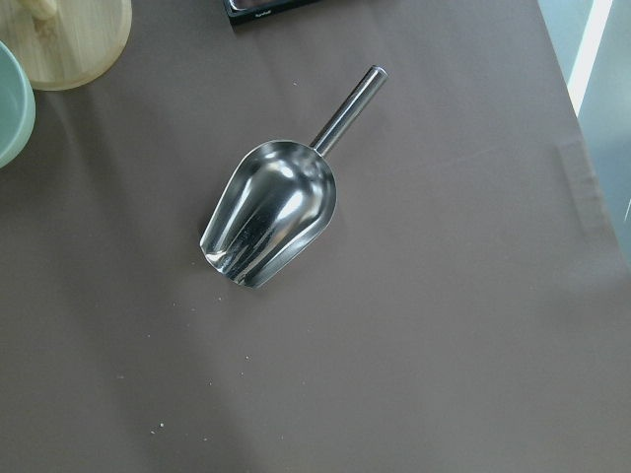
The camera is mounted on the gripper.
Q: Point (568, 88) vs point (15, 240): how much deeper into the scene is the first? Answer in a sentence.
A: The depth gap between point (15, 240) and the farther point (568, 88) is 7.6 centimetres.
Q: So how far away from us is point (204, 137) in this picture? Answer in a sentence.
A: The photo places point (204, 137) at a depth of 44.3 centimetres.
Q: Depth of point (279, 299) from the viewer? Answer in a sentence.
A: Point (279, 299) is at a depth of 44.9 centimetres.
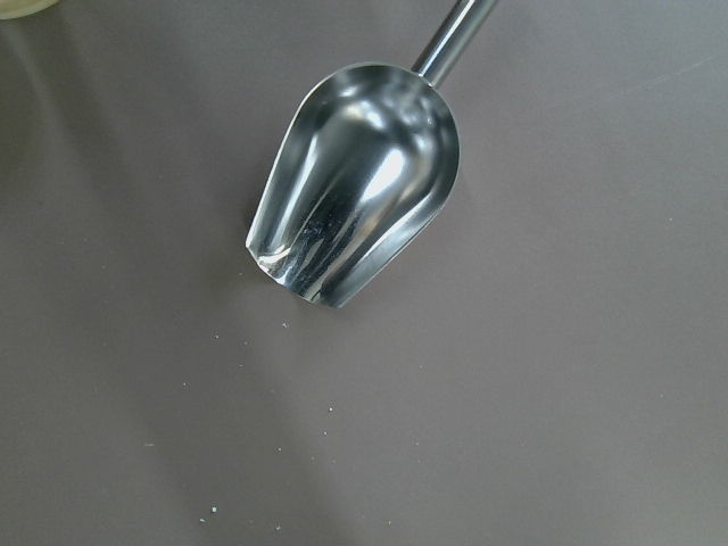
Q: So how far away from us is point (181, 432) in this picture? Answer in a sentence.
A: The photo places point (181, 432) at a depth of 34.2 centimetres.
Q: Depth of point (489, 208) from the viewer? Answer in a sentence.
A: Point (489, 208) is at a depth of 33.4 centimetres.
